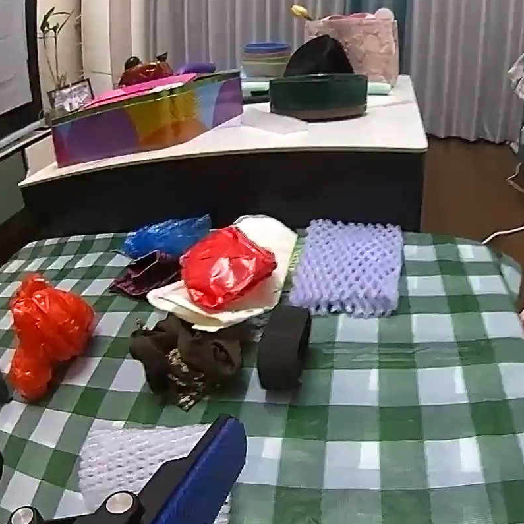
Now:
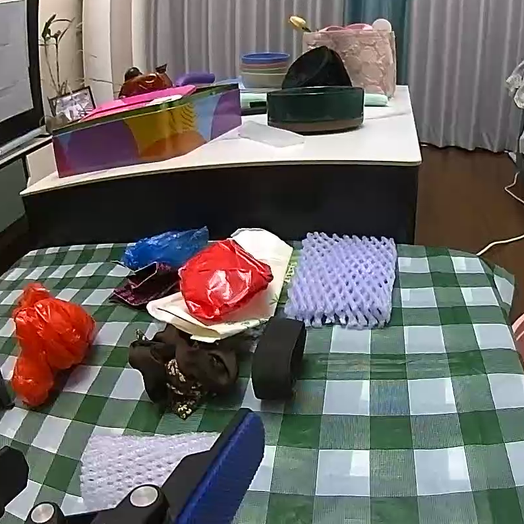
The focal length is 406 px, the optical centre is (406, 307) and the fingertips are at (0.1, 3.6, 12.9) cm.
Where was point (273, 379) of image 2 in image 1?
[278, 369]
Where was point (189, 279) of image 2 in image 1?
[191, 267]
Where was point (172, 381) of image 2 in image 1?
[174, 372]
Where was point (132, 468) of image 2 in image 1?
[133, 462]
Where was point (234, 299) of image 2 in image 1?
[238, 287]
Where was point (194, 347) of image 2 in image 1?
[197, 336]
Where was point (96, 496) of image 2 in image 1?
[96, 492]
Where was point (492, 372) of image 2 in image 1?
[503, 361]
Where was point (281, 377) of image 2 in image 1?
[287, 366]
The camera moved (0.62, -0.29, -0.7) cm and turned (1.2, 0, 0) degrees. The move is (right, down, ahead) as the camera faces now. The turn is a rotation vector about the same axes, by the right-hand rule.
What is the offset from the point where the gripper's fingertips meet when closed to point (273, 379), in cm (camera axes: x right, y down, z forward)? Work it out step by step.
In image 1: (278, 369)
Lens distortion: small
With the camera's turn undone = (278, 369) rotated by (-1.2, 0, 0) degrees = (278, 378)
Parallax in x = 278 − 273 = 5 px, too small to triangulate
Depth by eye ≈ 23.8 cm
Right of the camera ≈ -8.3 cm
Down from the camera ≈ 4.4 cm
From the fingertips = (right, down, depth) − fingertips = (-8.3, 4.4, 23.8) − (0.1, 3.6, 12.9) = (-8.4, 0.8, 10.9) cm
Between the fingers? no
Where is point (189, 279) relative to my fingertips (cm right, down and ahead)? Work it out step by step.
In image 1: (191, 267)
Lens distortion: too large to triangulate
Depth by eye ≈ 29.3 cm
Right of the camera ≈ -17.5 cm
Down from the camera ≈ -2.3 cm
From the fingertips = (right, down, depth) − fingertips = (-17.5, -2.3, 29.3) − (0.1, 3.6, 12.9) = (-17.6, -5.9, 16.4) cm
Between the fingers? no
